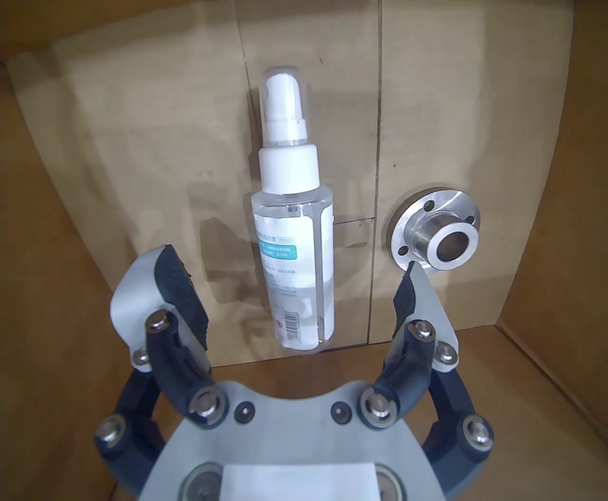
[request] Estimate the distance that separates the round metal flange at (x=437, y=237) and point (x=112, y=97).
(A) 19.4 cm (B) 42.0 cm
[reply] A
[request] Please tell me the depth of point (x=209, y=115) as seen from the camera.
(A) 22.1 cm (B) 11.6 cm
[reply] B
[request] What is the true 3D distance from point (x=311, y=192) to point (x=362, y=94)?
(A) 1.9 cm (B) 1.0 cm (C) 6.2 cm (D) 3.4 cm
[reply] C
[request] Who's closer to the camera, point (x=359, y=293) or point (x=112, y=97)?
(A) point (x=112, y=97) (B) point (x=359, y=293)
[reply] A
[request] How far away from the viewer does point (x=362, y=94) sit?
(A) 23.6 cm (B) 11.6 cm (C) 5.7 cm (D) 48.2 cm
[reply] B
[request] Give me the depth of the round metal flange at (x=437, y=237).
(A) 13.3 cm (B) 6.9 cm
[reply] A
